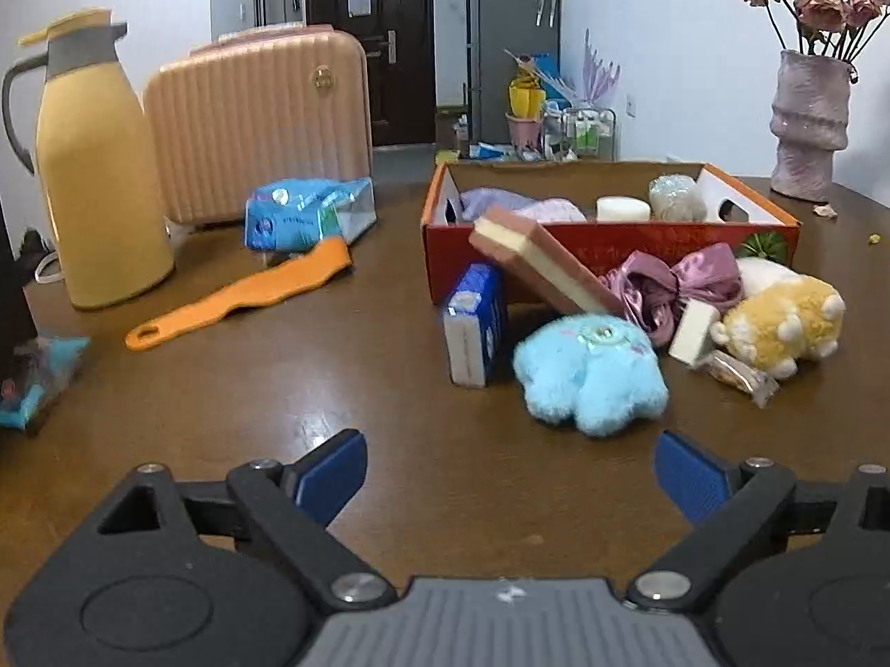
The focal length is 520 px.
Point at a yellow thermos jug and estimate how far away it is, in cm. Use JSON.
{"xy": [98, 164], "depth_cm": 37.5}
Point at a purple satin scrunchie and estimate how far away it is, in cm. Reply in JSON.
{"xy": [668, 281], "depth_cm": 36.2}
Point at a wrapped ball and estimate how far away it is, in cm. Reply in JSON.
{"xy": [675, 196], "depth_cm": 55.5}
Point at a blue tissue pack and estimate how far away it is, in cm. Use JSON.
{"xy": [473, 323], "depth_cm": 30.4}
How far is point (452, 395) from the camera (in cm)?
31.9
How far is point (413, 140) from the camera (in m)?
4.608
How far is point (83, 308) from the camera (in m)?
0.415
